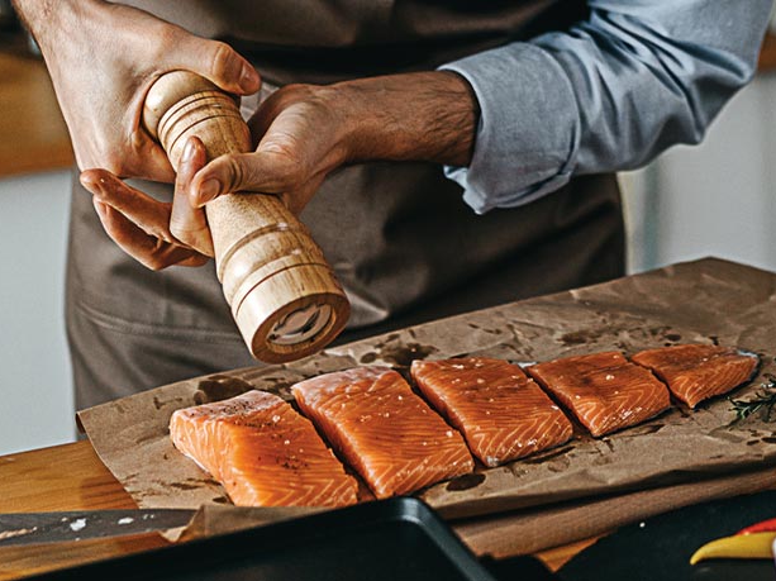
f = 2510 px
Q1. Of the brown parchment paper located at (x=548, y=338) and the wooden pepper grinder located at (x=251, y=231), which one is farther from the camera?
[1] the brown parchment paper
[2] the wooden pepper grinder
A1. 1

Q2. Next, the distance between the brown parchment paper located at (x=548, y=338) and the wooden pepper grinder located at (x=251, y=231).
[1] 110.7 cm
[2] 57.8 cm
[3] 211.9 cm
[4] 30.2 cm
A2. 4

